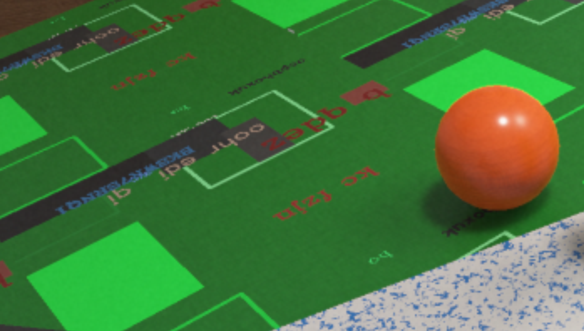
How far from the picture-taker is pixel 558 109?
0.698 meters

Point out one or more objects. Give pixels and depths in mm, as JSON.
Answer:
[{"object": "ball", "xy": [496, 147], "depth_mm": 580}]

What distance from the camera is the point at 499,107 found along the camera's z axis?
1.924 feet

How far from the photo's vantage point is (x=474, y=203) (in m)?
0.604

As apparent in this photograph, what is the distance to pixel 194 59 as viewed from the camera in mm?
901

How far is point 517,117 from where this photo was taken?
0.583 metres

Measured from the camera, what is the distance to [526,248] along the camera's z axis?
58.5cm
